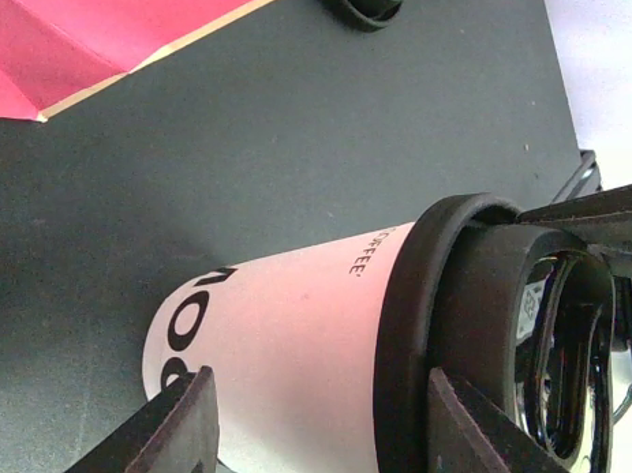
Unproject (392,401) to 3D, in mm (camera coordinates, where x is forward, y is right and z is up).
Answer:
(96, 14, -29)

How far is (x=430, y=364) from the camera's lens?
9.7cm

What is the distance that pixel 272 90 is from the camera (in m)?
0.230

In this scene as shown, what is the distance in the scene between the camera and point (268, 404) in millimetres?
120

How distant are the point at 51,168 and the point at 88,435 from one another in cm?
7.9

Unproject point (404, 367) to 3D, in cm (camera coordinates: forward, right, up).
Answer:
(9.6, 1.6, -2.3)

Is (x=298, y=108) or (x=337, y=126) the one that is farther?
(x=337, y=126)

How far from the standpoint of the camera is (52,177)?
0.513ft

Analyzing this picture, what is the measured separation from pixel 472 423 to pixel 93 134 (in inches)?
5.60

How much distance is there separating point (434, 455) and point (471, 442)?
0.078ft

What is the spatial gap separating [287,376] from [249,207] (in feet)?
0.358

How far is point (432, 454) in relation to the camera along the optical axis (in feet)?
0.310

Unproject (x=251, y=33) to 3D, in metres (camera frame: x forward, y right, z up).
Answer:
(0.223, -0.027, 0.086)

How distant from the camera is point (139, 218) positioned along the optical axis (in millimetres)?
177

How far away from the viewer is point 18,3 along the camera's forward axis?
4.00 inches

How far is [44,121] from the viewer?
0.511ft

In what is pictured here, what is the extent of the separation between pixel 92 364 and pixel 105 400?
0.47 inches

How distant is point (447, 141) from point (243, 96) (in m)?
0.175

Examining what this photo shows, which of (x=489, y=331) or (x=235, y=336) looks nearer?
(x=489, y=331)

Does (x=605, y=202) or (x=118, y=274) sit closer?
(x=605, y=202)

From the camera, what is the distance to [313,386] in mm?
110

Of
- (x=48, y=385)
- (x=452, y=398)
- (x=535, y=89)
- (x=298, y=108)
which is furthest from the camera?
(x=535, y=89)

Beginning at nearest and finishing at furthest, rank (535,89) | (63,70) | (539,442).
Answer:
(539,442) < (63,70) < (535,89)
